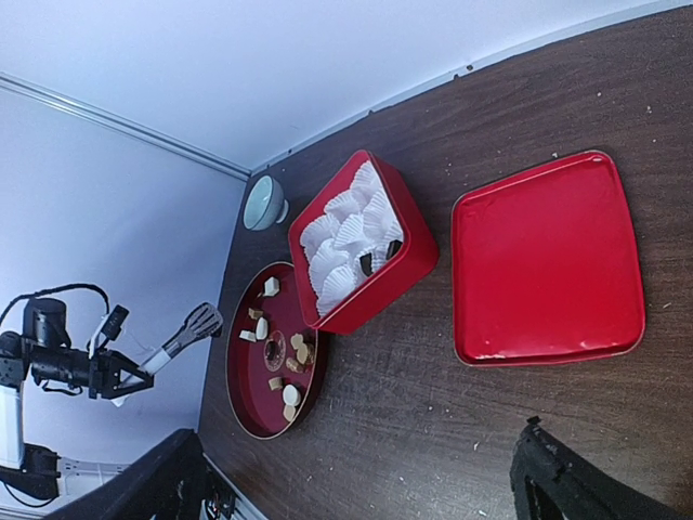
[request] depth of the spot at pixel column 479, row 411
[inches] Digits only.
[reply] 12.4
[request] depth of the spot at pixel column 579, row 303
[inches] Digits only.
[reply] 10.7
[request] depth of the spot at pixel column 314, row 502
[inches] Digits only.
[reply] 17.2
